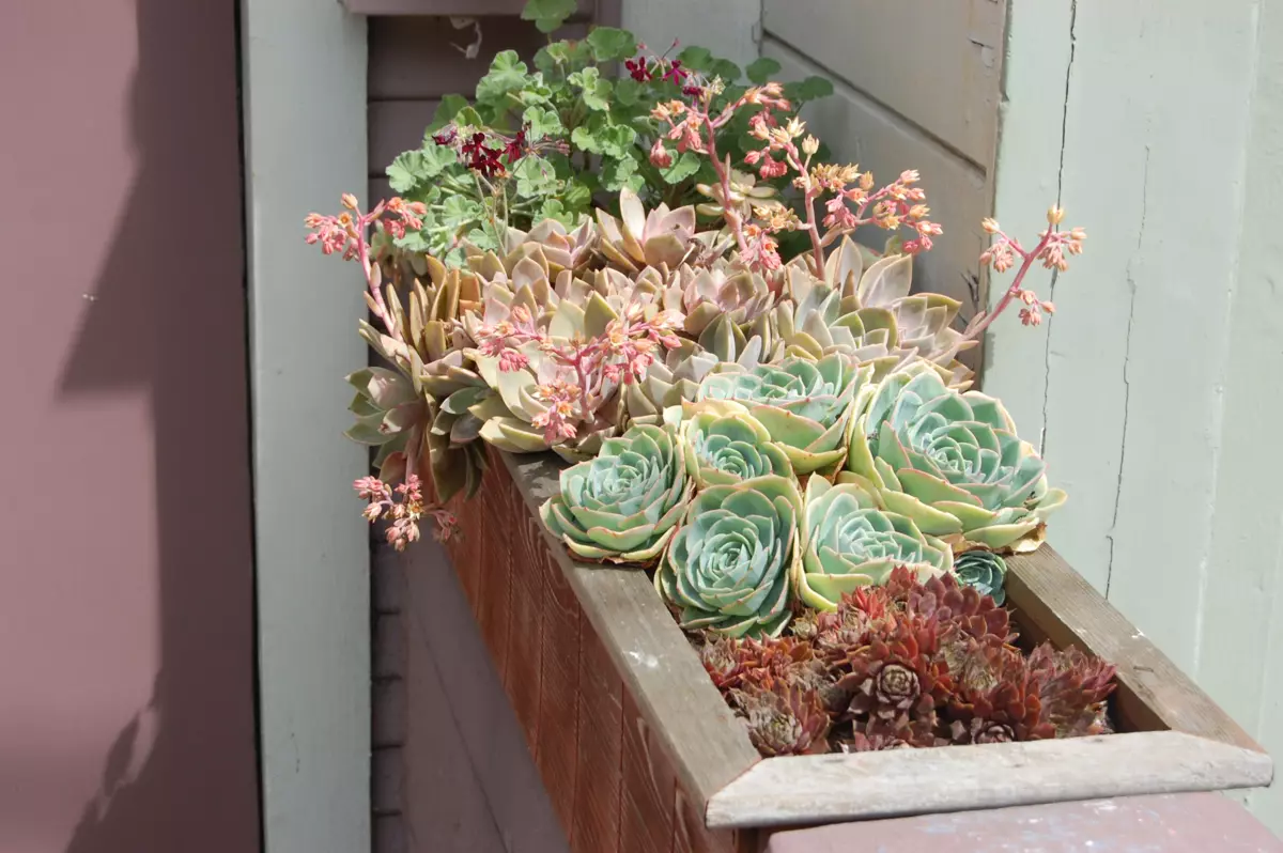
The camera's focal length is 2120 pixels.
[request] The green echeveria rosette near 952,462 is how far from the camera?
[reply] 126 centimetres
